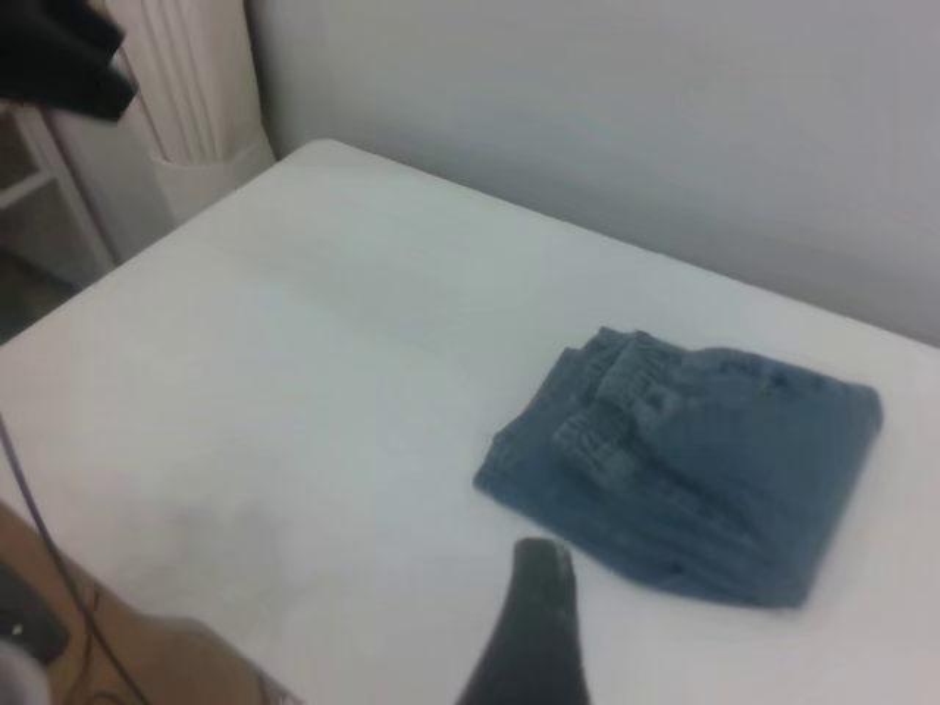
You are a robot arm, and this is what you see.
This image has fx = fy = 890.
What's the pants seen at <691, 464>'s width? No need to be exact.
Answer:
26 cm
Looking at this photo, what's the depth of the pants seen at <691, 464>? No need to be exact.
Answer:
68 cm
